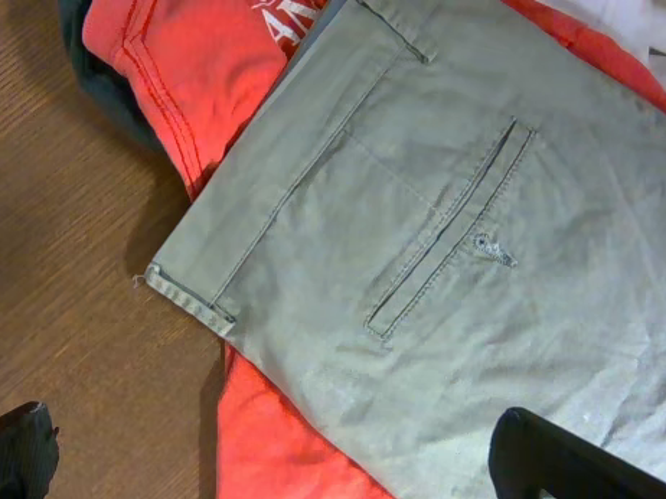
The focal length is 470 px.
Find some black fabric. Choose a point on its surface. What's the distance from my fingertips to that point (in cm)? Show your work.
Where the fingertips would meet: at (271, 429), depth ≈ 9.5 cm
Black fabric: at (105, 85), depth ≈ 21.3 cm
Forward = object depth - fingertip depth = 21.3 - 9.5 = 11.8 cm
Right of the fingertips ≈ -7.6 cm
Down from the fingertips ≈ -11.3 cm
Total distance = sqrt(forward^2 + right^2 + down^2) = sqrt(11.8^2 + (-7.6)^2 + (-11.3)^2) = 18.0 cm
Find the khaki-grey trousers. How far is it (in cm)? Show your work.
Location: (451, 247)
Edge pixels: (378, 480), (645, 103)
Apparent size = sqrt((645 - 378)^2 + (480 - 103)^2) = 462 px
Physical size ≈ 25.1 cm
Distance = focal length * physical size / apparent size = 470 * 25.1 / 462 = 25.5 cm
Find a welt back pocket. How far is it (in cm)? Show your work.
Location: (413, 271)
Edge pixels: (368, 330), (527, 128)
Apparent size = sqrt((527 - 368)^2 + (330 - 128)^2) = 257 px
Physical size ≈ 13.6 cm
Distance = focal length * physical size / apparent size = 470 * 13.6 / 257 = 24.9 cm
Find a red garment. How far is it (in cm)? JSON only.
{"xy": [198, 58], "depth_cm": 21.3}
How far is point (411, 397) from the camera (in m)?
0.235
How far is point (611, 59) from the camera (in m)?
0.263
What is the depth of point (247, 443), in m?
0.240
